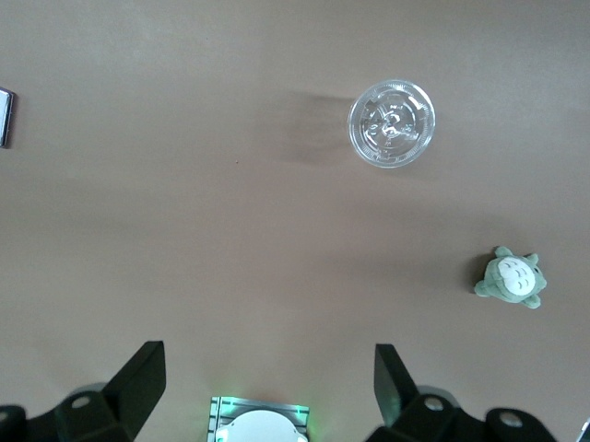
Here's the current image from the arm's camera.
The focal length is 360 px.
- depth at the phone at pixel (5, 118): 52.2 cm.
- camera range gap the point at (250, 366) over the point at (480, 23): 17.7 cm.
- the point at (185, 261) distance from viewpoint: 60.7 cm.
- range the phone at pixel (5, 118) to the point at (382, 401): 64.4 cm.
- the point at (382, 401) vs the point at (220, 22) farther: The point at (220, 22).
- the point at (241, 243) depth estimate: 59.8 cm.
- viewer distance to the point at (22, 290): 62.1 cm.
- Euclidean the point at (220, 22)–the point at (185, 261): 37.3 cm.
